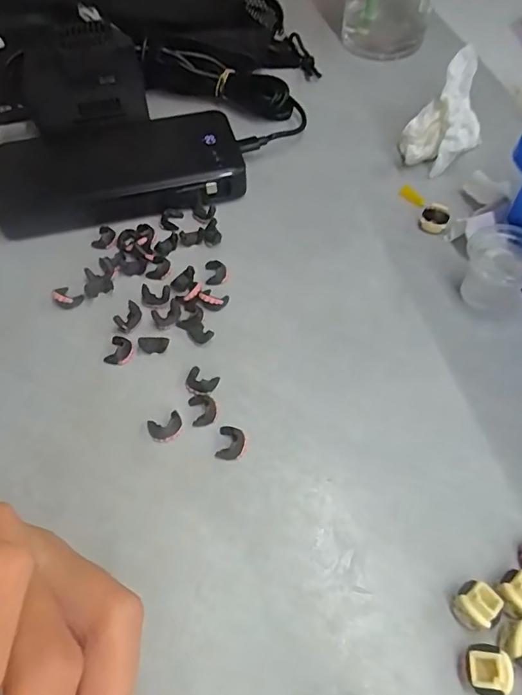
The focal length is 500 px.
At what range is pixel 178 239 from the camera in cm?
30.6

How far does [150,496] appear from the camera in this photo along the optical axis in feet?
0.741

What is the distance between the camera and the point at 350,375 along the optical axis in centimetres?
25.8

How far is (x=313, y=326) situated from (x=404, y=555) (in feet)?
0.405

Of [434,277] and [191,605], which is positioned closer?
[191,605]

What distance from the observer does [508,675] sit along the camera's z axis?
17.5 cm

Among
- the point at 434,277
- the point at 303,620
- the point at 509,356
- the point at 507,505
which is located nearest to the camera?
the point at 303,620

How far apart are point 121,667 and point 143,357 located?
0.528 feet

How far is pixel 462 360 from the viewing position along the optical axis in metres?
0.261

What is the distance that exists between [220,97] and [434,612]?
1.190ft

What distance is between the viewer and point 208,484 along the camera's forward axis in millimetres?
229

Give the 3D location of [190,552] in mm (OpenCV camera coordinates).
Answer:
(-30, 87, 212)

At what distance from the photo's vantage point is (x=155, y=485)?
9.01 inches

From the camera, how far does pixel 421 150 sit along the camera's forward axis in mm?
341

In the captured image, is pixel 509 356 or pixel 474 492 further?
pixel 509 356

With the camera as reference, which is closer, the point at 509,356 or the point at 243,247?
the point at 509,356

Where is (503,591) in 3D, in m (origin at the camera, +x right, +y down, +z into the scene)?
(0.093, 0.094, 0.194)

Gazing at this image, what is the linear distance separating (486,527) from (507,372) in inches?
3.24

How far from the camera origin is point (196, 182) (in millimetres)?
312

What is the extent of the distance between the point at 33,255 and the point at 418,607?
0.277 meters

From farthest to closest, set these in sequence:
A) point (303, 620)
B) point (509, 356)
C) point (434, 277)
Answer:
point (434, 277), point (509, 356), point (303, 620)

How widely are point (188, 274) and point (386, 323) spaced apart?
0.114 metres

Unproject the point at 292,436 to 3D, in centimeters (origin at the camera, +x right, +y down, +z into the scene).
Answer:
(1.5, 4.3, 24.1)
